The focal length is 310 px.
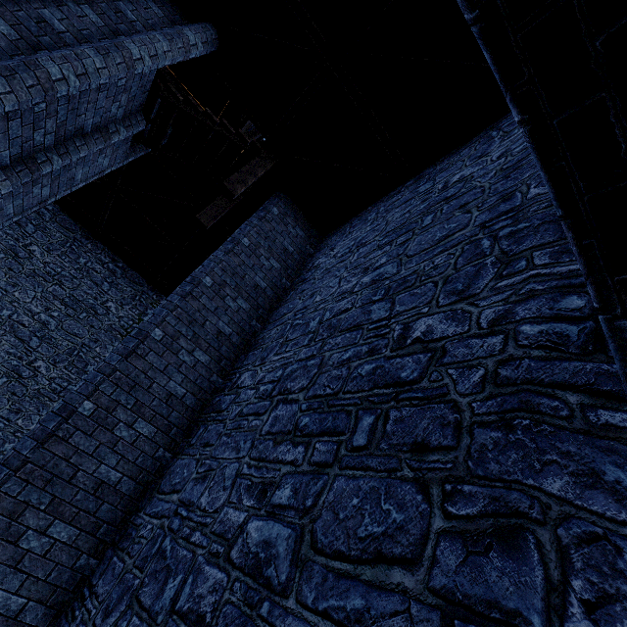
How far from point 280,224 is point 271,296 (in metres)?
2.12

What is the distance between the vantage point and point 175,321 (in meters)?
5.84

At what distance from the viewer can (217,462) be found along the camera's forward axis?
3.98 meters

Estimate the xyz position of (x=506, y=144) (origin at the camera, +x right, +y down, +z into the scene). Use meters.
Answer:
(2.95, -2.58, 4.79)

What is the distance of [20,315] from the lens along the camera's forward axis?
12203mm

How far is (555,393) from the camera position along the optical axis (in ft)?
5.87

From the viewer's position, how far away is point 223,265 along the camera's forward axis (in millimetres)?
6836

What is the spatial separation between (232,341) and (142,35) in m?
5.65

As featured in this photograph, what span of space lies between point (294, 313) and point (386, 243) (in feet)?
7.05

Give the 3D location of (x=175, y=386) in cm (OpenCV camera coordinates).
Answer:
(-243, 129, 553)

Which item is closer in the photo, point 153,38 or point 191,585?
point 191,585

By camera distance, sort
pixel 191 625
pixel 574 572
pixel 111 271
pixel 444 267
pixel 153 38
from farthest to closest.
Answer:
pixel 111 271 → pixel 153 38 → pixel 444 267 → pixel 191 625 → pixel 574 572

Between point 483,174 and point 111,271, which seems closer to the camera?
point 483,174

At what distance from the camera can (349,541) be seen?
79.9 inches

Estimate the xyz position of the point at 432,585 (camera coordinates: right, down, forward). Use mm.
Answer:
(595, 1359, 1567)

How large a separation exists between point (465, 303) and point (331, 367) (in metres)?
1.62

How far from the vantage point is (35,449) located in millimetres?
4203

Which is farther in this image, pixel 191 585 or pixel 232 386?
pixel 232 386

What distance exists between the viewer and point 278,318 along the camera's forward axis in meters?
6.55

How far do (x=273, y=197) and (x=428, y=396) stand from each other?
757 cm

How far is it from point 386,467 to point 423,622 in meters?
0.83

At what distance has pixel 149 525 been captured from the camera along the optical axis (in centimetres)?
403

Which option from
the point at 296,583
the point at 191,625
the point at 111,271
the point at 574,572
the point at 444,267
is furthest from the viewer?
the point at 111,271
